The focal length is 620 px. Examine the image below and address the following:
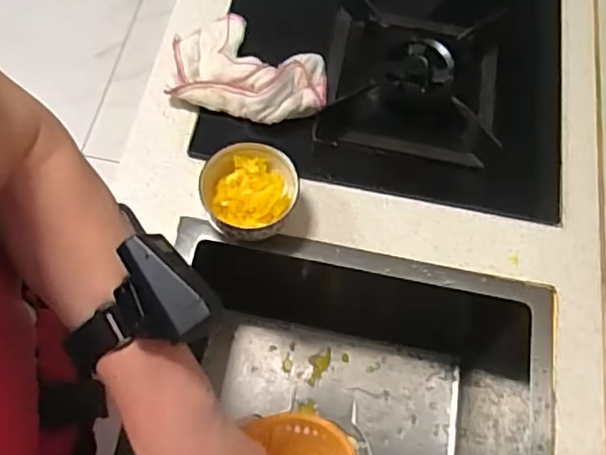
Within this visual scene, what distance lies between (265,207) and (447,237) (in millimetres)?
213

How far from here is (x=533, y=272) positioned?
70.9 centimetres

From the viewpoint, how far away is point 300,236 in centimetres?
69.7

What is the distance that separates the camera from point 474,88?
0.729 meters

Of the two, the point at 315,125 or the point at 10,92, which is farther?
the point at 315,125

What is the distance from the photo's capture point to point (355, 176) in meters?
0.727

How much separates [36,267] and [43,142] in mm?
75

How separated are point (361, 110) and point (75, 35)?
3.463ft

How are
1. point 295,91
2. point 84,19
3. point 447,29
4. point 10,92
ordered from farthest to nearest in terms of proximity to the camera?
point 84,19
point 447,29
point 295,91
point 10,92

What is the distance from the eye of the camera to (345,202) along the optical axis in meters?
0.719

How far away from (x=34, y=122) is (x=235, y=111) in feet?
1.227

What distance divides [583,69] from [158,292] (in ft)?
2.277

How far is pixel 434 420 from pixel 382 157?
36.4 cm

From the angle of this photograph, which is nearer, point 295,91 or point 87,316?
point 87,316

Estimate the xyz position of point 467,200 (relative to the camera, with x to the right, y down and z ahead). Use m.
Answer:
(0.191, -0.031, 0.727)

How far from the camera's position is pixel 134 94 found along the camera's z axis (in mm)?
1507

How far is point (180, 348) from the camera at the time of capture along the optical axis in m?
0.378

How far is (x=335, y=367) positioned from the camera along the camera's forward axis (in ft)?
2.768

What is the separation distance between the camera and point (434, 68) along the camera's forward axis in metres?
0.756

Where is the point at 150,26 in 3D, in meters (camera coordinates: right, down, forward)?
(-0.381, -0.501, 1.533)

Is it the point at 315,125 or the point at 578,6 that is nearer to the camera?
the point at 315,125

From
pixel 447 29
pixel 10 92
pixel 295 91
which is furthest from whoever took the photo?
pixel 447 29

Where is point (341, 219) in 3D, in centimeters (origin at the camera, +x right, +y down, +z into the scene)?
(4.4, -0.9, 70.9)
